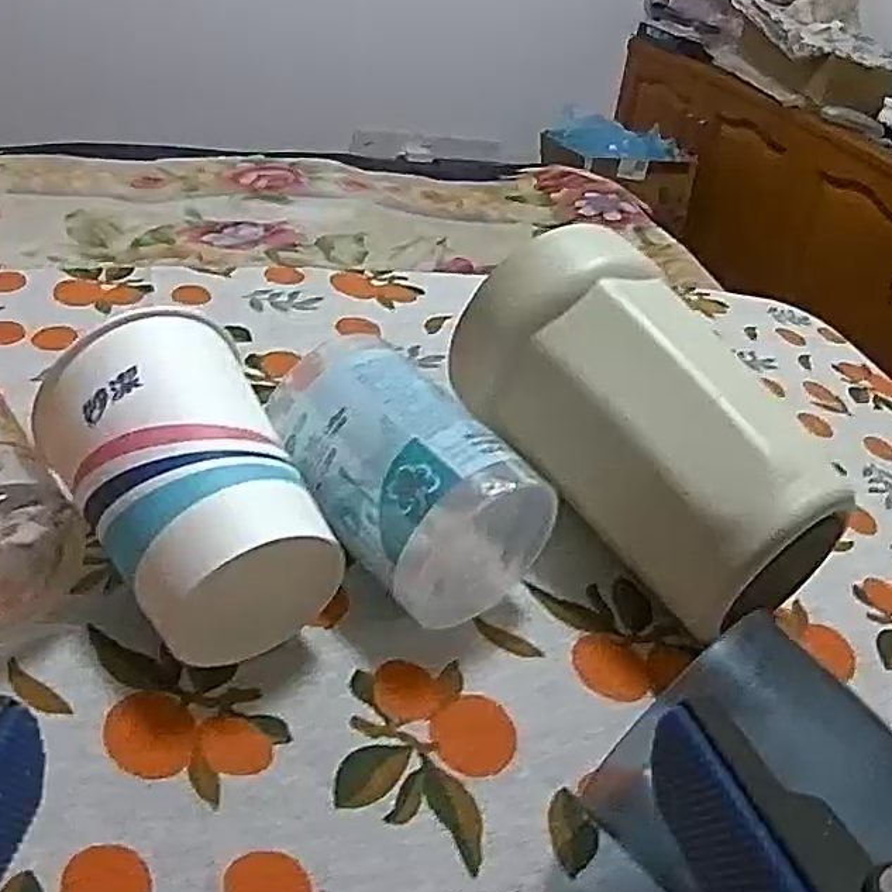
Which border of the frame, left or right, lies nearest the striped paper cup? Answer: Left
If the camera panned left, would the striped paper cup's distance from the centre of the view grow? Answer: No
